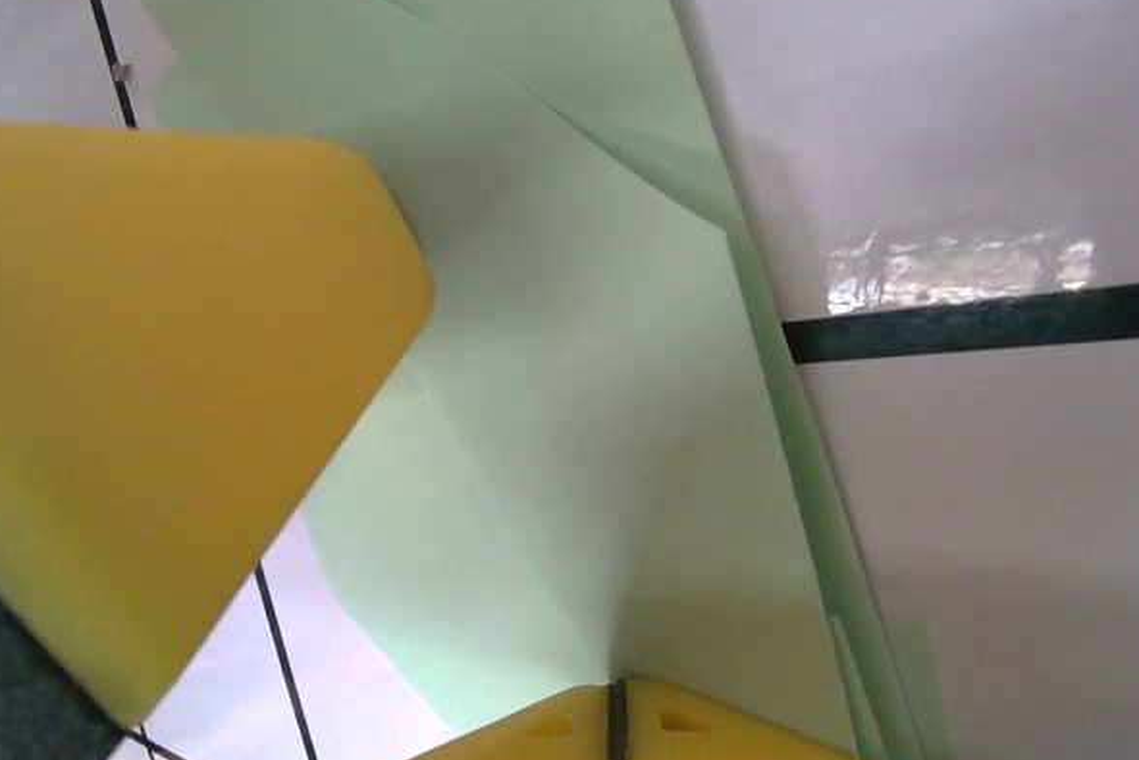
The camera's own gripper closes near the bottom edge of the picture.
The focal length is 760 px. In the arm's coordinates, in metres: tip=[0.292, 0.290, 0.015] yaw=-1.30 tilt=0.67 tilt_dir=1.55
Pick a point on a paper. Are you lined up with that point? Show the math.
Paper: at (565, 359)
Where the gripper would land if it went straight down: (638, 708)
Offset right in the image ≈ -0.009 m
Offset up in the image ≈ 0.044 m
Image right, in the arm's axes = (cos(yaw), sin(yaw)) = (cos(-1.30), sin(-1.30)) = (0.267, -0.964)
Image up, in the arm's axes = (-sin(yaw), cos(yaw)) = (0.964, 0.267)
Move = offset right × image right + offset up × image up = -0.009 × (0.267, -0.964) + 0.044 × (0.964, 0.267) = (0.040, 0.020) m
Target = tip + move = (0.292, 0.290) + (0.040, 0.020) = (0.332, 0.310) m
Distance to move = √(0.040² + 0.020²) = 0.045 m
Lined up (within 0.02 m)? 0.045 ≥ 0.02, so no
